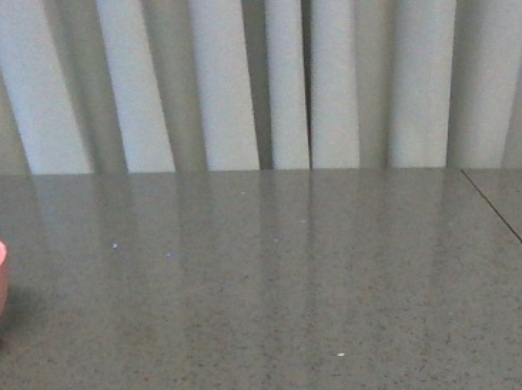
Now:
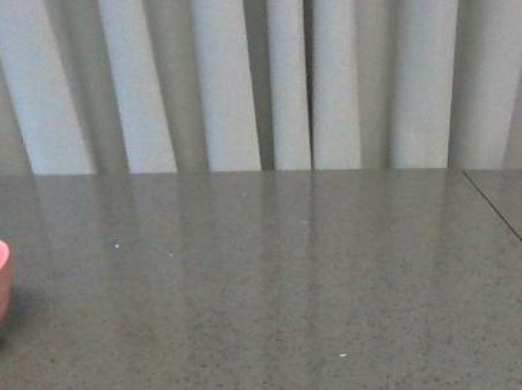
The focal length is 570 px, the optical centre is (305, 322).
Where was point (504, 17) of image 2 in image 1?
[502, 16]
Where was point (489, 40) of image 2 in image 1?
[488, 39]
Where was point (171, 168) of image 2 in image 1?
[170, 168]
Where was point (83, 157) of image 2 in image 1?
[81, 156]
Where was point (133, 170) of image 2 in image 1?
[131, 169]
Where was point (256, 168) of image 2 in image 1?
[254, 168]
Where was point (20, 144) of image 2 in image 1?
[18, 144]
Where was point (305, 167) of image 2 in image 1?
[304, 166]
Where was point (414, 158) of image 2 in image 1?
[412, 157]
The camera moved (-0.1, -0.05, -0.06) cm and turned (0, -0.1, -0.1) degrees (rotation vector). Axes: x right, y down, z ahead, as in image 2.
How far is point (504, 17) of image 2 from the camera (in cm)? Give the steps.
Same point in image 1: (502, 16)
Lens distortion: small
Corrected for the turn = (502, 16) rotated by (0, 0.1, 0.1) degrees = (504, 16)
Disparity in y = 16 - 17 = -1 px, too small to triangulate
Depth ~ 63.1 cm
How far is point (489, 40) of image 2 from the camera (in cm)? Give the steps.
Same point in image 1: (488, 39)
Lens distortion: small
Corrected for the turn = (488, 39) rotated by (0, 0.1, 0.1) degrees = (490, 39)
Disparity in x = 490 - 489 = 1 px, too small to triangulate
Depth ~ 64.8 cm
